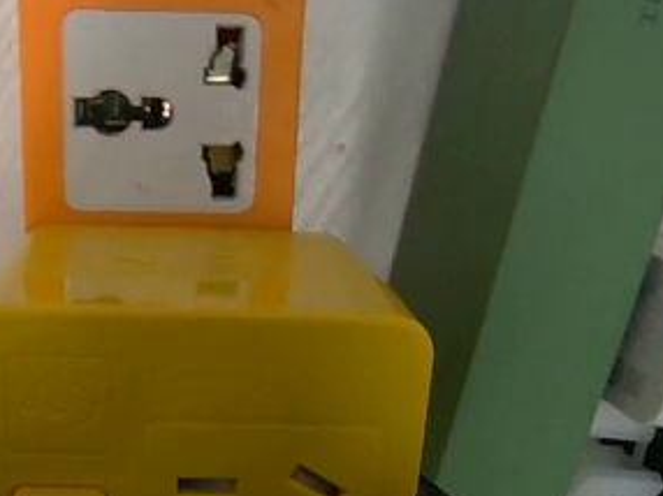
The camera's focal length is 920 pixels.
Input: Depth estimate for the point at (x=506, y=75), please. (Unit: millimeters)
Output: Approx. 170 mm
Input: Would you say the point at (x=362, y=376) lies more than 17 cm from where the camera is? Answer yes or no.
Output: No
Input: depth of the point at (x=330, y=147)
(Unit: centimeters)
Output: Approx. 20.0 cm
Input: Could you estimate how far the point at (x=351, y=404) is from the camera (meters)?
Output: Approx. 0.112 m
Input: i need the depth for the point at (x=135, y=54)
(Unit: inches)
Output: Approx. 6.1 in
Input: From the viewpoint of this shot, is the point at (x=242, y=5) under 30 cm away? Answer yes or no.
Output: Yes
